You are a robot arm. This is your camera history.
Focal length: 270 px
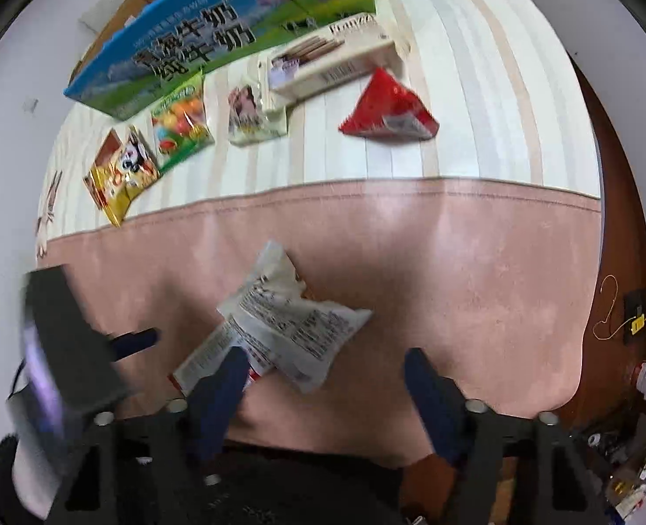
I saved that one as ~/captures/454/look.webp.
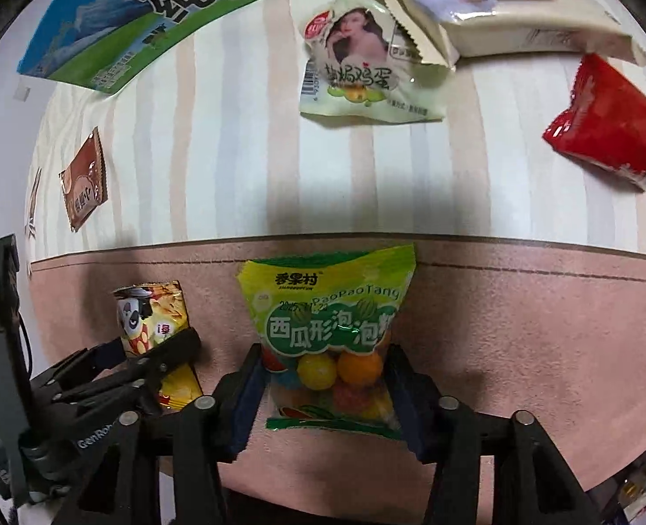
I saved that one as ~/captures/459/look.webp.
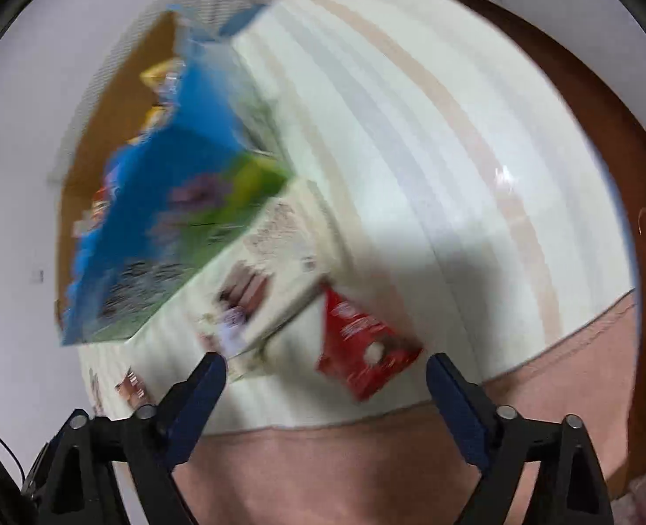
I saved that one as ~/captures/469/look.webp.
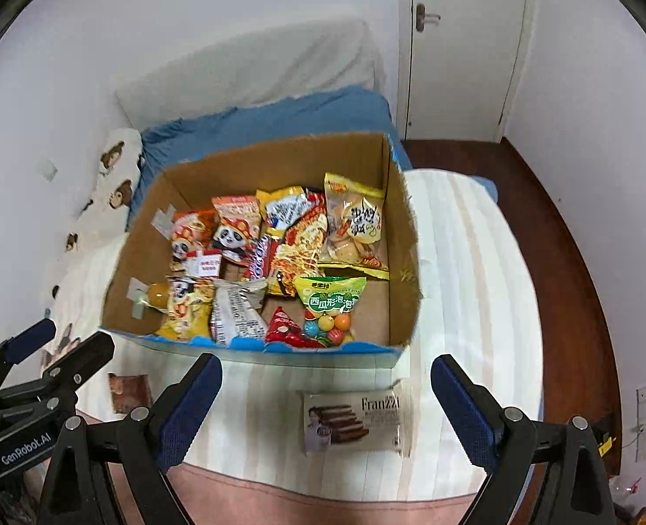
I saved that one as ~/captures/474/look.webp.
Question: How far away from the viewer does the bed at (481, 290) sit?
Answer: 28.4 cm

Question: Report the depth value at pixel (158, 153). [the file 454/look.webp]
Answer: 23.0 cm

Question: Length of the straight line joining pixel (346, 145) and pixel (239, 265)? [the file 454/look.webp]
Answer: 12.2 cm

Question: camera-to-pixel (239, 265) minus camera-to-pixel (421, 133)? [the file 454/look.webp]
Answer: 4.6 cm

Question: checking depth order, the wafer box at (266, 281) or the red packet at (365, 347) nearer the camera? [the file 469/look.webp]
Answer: The red packet

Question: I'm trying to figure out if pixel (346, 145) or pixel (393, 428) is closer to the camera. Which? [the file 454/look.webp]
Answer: Pixel (346, 145)

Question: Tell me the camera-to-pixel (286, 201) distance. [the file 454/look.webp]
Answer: 19.5 cm

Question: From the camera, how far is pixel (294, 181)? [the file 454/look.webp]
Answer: 19.2 cm

